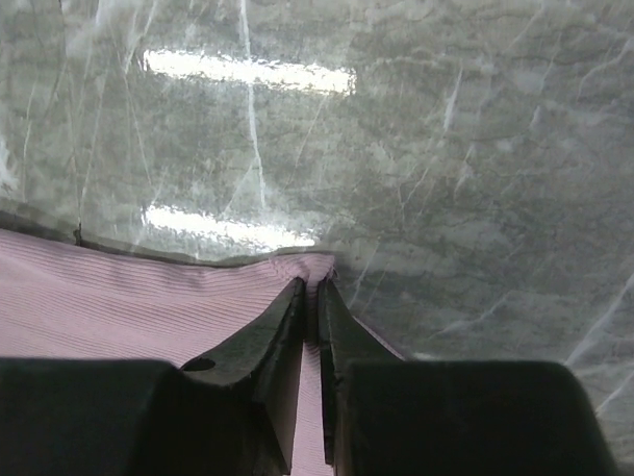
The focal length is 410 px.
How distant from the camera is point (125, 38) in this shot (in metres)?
0.140

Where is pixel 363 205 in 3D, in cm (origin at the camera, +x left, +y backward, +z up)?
(-1.6, -14.0, 1.1)

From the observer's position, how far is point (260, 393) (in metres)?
0.080

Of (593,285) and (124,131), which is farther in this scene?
(124,131)

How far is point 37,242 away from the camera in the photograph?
17.4 centimetres

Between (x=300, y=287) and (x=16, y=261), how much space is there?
0.423ft

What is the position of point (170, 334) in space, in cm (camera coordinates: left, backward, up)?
(6.3, -17.6, -4.2)

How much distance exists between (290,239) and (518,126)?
0.083 metres

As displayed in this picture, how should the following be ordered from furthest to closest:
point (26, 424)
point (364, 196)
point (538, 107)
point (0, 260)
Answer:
point (0, 260), point (364, 196), point (538, 107), point (26, 424)

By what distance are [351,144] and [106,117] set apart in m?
0.092

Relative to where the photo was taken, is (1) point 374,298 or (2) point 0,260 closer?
(1) point 374,298

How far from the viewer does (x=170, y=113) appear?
0.145 metres

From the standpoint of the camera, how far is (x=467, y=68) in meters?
0.119

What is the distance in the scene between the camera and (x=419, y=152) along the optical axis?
0.130 meters

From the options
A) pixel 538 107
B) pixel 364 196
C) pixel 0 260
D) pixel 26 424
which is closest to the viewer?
pixel 26 424

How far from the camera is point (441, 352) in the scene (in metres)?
0.151

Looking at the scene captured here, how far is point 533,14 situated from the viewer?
4.36 inches

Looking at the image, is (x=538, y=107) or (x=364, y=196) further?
(x=364, y=196)

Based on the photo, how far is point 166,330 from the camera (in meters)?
0.176

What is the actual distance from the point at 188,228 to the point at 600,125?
0.464 feet

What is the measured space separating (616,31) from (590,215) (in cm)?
5.1

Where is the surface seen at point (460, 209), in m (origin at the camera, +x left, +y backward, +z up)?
(-0.047, -0.132, 0.009)
